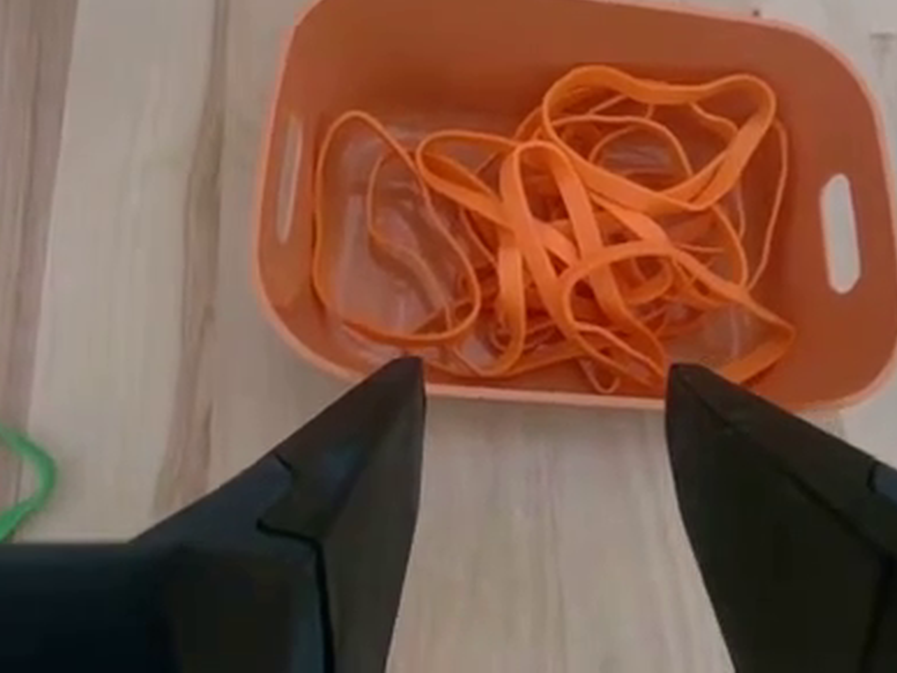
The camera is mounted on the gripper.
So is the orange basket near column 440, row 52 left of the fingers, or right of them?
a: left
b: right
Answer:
a
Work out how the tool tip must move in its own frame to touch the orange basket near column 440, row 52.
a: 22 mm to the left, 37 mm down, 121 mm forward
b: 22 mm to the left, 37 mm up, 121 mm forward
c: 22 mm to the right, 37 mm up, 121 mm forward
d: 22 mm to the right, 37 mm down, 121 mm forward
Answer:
b
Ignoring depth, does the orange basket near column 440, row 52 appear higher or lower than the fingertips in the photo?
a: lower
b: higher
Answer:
b
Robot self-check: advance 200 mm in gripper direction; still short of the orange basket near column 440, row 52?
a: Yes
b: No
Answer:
b
